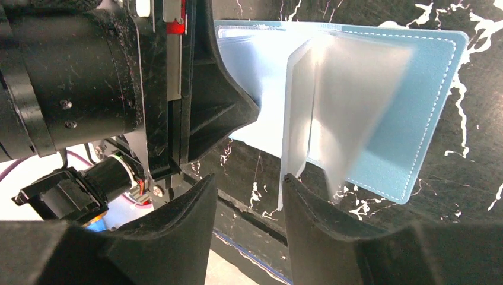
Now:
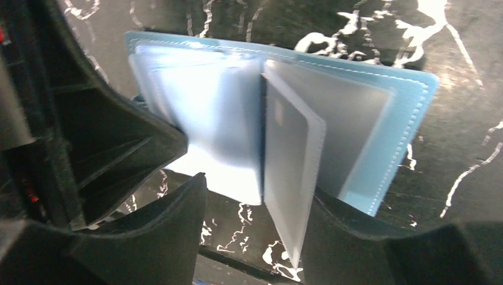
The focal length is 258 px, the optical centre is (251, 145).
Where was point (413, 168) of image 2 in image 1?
[465, 156]
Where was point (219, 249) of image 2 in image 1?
[264, 215]
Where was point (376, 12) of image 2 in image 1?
[451, 5]
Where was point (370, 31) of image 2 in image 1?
[441, 22]
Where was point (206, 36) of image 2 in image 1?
[292, 19]
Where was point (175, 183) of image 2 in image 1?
[239, 147]
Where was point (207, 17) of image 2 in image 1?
[298, 3]
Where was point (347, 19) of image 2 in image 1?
[423, 11]
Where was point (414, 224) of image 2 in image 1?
[458, 214]
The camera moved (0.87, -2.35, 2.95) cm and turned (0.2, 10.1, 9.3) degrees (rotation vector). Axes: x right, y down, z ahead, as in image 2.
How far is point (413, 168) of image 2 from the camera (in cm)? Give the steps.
Same point in image 1: (465, 156)
Lens distortion: small
Without the rotation = (465, 156) rotated by (-0.2, -10.1, -9.3) degrees = (397, 128)
Disparity in y = 128 - 168 = -40 px
Pixels from centre = 128 - 145 = -17 px
Depth = (focal length × move down - pixels from centre × move ahead) / disparity = (258 × (-2.35) - (-17) × 2.95) / (-40) = (-606.3 - (-50.15)) / (-40) = -556.15 / (-40) = 13.9 cm
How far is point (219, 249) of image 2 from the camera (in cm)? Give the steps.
Same point in image 1: (264, 215)
Lens distortion: small
Without the rotation = (264, 215) rotated by (-0.2, -10.1, -9.3) degrees = (230, 217)
Disparity in y = 217 - 249 = -32 px
Pixels from centre = 217 - 145 = 72 px
Depth = (focal length × move down - pixels from centre × move ahead) / disparity = (258 × (-2.35) - 72 × 2.95) / (-32) = (-606.3 - 212.4) / (-32) = -818.7 / (-32) = 25.6 cm
